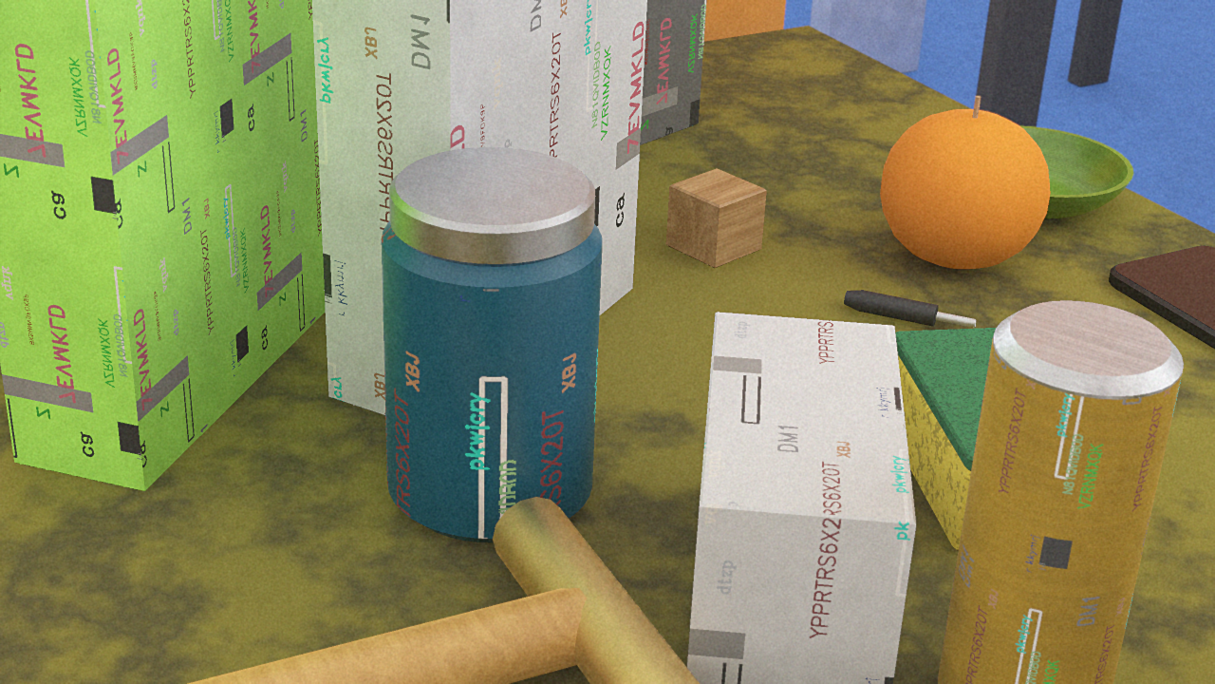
the plug at [902, 309]–point [429, 406] distance ... 27.1 centimeters
the plug at [902, 309] range from camera ... 79.3 centimeters
point-to-point distance the can at [1059, 495]–the jar at [490, 336] ... 19.4 centimeters
point [17, 104] camera range ... 59.2 centimeters
point [90, 351] to the block at [716, 218] straight line ... 31.1 centimeters
the jar at [490, 336] camera range ... 58.8 centimeters
